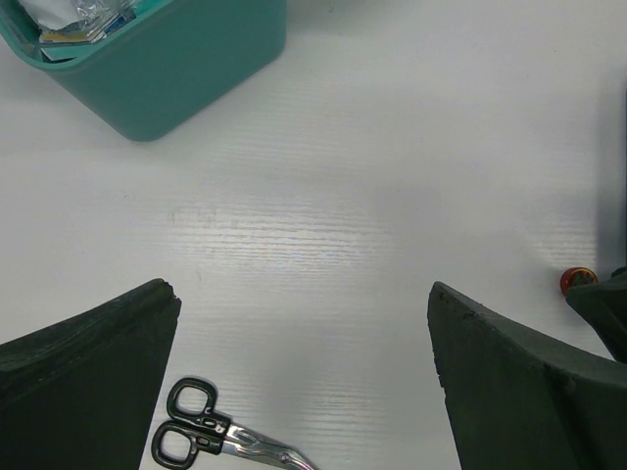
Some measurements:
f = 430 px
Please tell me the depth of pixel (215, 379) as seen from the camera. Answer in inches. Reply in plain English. I'd estimate 12 inches.
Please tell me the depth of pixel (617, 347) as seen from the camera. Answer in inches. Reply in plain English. I'd estimate 10 inches.
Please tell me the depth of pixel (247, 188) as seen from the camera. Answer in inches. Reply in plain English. I'd estimate 13 inches.
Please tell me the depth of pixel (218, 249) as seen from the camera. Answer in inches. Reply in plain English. I'd estimate 12 inches.
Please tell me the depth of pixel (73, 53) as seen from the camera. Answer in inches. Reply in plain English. I'd estimate 9 inches.
